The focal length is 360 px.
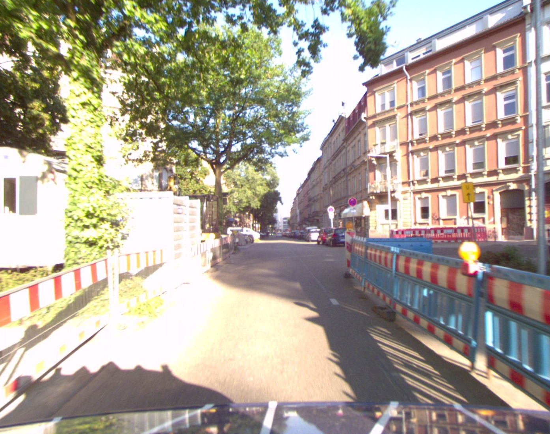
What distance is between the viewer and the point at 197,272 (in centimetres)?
1022

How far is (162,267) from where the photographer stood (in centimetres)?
731

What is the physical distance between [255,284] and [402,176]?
25.4m

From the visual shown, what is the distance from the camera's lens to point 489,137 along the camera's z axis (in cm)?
2594

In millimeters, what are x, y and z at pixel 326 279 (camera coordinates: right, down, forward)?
(1455, 1806, 10261)

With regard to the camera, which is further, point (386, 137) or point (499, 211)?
point (386, 137)

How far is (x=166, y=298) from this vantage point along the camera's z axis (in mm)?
7533

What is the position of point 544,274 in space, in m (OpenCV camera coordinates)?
(4.77, 1.03, 6.37)

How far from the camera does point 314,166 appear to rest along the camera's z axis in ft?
254

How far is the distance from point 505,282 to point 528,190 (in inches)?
786

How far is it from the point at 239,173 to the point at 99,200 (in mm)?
53796

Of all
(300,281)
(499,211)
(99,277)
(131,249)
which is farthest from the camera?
(499,211)

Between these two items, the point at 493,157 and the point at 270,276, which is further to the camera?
the point at 493,157

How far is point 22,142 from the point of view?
14220 mm

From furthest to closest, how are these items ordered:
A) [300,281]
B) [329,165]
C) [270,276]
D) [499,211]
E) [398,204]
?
[329,165] > [398,204] > [499,211] > [270,276] > [300,281]

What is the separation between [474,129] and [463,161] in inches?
95.3

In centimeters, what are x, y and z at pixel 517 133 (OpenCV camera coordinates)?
(1641, -558, 2447)

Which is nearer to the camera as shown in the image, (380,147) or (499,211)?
(499,211)

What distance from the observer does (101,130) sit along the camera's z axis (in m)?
6.12

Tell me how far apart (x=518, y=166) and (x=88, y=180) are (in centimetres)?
2699

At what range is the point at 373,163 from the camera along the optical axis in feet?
110

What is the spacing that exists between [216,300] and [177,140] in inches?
396

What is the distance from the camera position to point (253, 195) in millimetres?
58877
